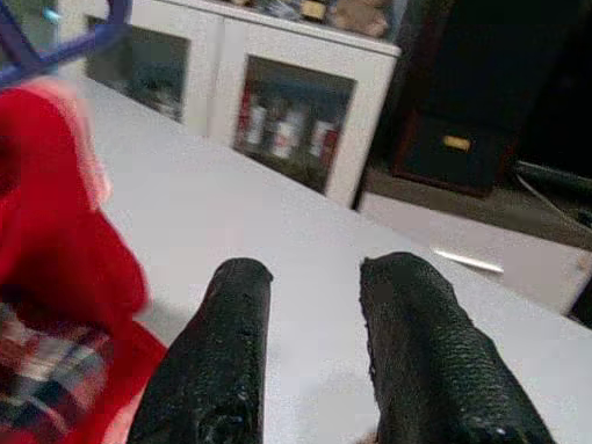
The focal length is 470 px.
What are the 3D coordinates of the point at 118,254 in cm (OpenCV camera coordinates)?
(-10.2, 1.9, 26.5)

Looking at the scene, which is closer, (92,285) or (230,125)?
(92,285)

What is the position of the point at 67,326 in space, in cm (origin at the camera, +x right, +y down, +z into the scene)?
(-12.8, 5.9, 25.9)

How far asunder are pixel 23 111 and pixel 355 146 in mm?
886

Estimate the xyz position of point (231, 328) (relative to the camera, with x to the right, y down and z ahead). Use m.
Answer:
(-0.010, 0.016, 0.071)

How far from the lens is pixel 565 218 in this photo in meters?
1.090

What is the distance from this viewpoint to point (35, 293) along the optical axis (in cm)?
25.0

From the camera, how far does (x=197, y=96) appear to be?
1.046 m

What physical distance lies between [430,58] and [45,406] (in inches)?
38.76

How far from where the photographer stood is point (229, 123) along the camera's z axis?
106.2 centimetres

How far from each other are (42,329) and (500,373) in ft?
0.838

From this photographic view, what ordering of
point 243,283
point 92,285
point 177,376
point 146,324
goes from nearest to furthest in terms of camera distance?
1. point 177,376
2. point 243,283
3. point 92,285
4. point 146,324

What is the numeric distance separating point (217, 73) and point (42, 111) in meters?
0.869

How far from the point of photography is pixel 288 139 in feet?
3.587

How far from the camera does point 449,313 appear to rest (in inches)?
2.94

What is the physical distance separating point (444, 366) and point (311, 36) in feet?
3.239

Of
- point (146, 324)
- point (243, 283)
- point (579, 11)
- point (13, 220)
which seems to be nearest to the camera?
point (243, 283)

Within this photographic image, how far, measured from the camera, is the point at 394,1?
3.997 ft

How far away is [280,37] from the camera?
974mm

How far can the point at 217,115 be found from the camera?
105.8cm

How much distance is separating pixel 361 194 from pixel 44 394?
94.6 centimetres

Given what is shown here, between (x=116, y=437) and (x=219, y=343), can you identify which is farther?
(x=116, y=437)

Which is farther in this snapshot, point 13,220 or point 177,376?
point 13,220
